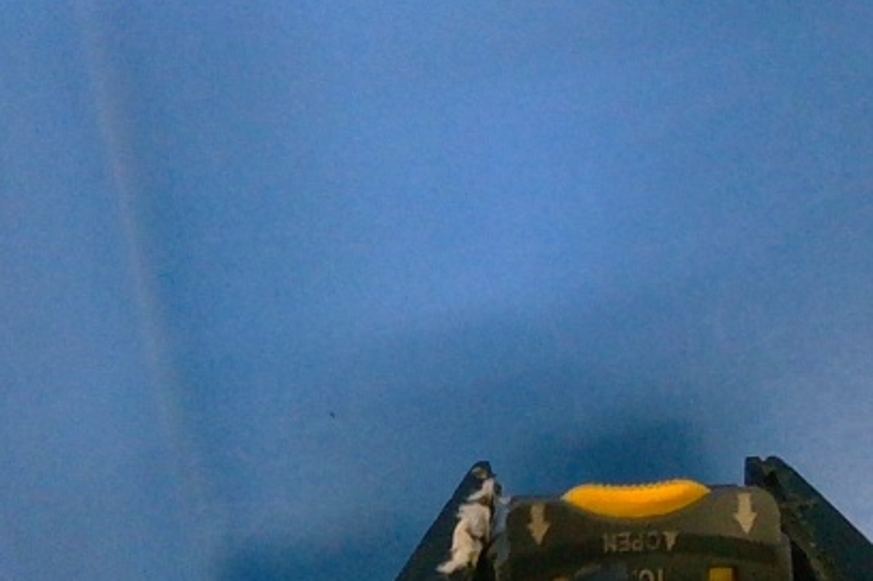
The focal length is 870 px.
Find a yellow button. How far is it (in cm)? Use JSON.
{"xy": [614, 502], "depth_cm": 8.6}
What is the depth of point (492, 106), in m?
0.125
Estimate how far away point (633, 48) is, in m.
0.126
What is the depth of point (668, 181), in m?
0.123
